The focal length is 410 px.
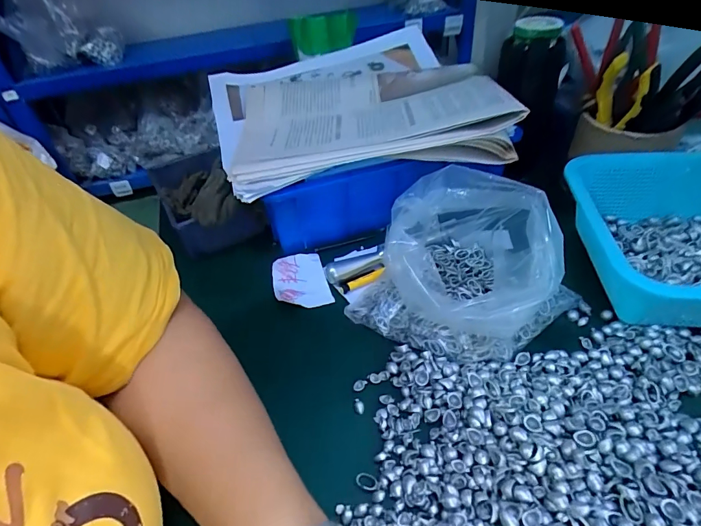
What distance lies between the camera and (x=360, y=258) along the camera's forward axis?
1.337ft

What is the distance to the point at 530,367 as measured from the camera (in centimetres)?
32.1

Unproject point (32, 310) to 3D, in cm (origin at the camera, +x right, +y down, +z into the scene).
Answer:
(-13.4, 2.0, 17.2)

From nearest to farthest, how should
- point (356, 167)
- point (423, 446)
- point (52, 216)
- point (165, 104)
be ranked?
point (52, 216), point (423, 446), point (356, 167), point (165, 104)

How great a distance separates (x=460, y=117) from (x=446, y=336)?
0.635ft

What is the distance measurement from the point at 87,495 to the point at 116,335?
0.082m

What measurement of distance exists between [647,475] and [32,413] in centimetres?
32.1

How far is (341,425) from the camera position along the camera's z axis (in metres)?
0.305

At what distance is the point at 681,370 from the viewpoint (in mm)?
301

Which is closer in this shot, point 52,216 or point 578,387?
point 52,216

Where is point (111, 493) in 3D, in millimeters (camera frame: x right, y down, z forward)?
(-99, 95, 168)

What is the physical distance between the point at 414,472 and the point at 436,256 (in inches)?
7.10

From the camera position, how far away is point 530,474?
25.5 cm

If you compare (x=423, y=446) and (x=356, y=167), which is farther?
(x=356, y=167)

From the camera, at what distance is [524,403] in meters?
0.286

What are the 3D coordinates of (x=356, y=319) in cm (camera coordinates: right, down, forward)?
(0.6, 5.1, 37.3)

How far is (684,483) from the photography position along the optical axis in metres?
0.246

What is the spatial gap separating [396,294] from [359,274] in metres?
0.051

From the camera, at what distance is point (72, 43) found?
1.897 m

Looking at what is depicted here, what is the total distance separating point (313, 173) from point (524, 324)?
0.752 ft

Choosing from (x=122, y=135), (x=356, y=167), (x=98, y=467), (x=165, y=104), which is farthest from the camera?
(x=165, y=104)

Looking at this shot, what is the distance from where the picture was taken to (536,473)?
0.255 meters

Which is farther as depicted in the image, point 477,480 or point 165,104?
point 165,104
